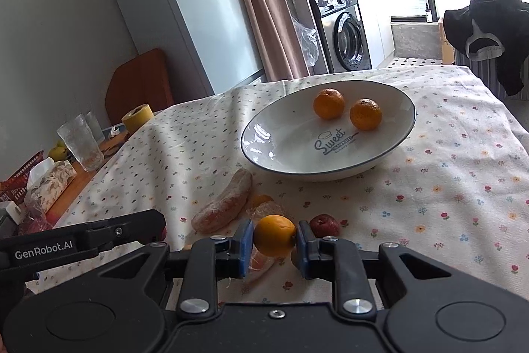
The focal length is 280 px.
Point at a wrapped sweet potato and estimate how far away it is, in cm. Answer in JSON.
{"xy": [224, 207], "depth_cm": 26.7}
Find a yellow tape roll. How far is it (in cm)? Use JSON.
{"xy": [137, 112], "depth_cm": 61.0}
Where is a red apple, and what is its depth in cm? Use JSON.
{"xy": [325, 225], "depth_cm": 21.4}
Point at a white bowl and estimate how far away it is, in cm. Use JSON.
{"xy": [287, 152], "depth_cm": 33.8}
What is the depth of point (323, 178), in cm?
25.0
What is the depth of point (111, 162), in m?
0.505
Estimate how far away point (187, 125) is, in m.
0.544
